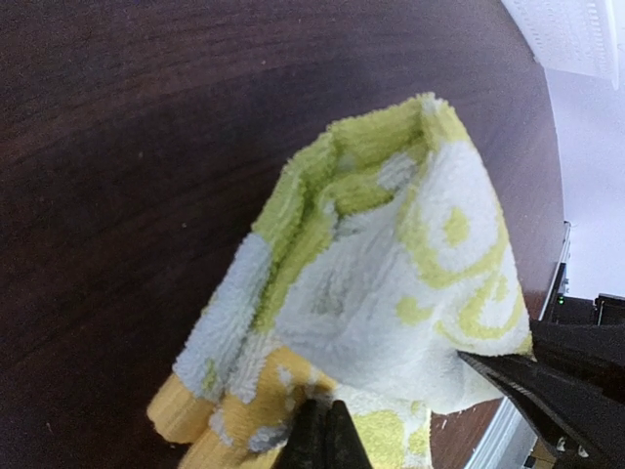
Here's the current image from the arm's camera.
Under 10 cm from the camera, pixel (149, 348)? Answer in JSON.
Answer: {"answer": true}
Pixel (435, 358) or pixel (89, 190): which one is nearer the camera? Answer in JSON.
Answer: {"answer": "pixel (89, 190)"}
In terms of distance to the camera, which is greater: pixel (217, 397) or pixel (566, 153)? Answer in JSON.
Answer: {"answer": "pixel (566, 153)"}
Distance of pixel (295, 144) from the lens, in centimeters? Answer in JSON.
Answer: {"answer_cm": 9}
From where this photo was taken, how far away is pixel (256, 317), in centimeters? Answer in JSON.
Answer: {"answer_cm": 8}
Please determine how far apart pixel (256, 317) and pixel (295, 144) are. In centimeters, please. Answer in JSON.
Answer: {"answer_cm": 5}
